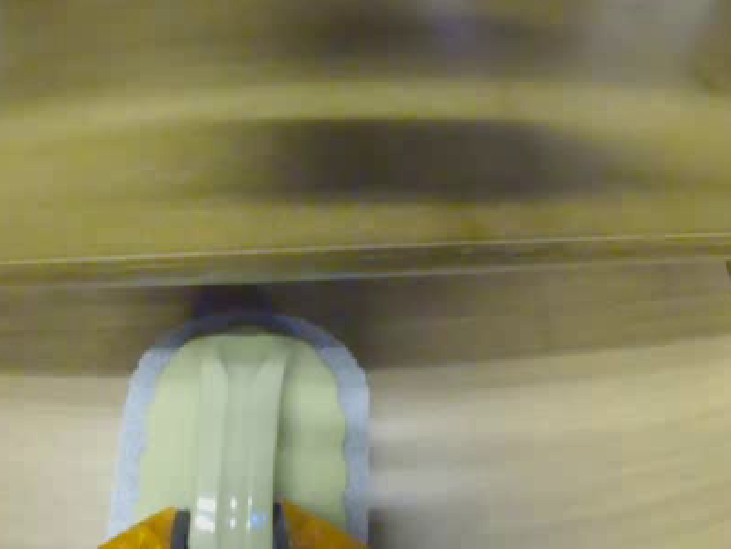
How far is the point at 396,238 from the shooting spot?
0.385 ft

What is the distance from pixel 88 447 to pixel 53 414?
2.0cm

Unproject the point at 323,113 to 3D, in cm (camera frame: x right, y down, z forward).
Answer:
(-0.9, -4.3, 13.4)

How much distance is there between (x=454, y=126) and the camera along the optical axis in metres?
0.136

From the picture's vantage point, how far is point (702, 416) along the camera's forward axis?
20.8cm

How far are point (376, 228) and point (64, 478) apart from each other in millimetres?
150

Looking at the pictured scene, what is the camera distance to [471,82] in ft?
0.474

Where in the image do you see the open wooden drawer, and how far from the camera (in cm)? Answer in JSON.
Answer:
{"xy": [505, 473], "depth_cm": 19.1}

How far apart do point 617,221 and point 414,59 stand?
0.071 meters

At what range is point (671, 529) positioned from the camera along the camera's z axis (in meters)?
0.184

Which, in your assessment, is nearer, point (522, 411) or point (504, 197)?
point (504, 197)

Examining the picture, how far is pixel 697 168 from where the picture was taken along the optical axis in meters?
0.139

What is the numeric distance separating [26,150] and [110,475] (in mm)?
128

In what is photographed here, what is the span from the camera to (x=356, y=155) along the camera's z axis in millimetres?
128

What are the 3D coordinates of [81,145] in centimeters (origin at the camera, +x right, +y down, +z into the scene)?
(-6.5, -3.6, 12.3)

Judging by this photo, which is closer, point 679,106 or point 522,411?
point 679,106

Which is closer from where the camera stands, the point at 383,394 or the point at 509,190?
the point at 509,190

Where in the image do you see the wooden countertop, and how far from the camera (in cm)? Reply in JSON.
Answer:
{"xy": [250, 108], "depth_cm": 13.3}

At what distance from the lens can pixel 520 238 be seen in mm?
122
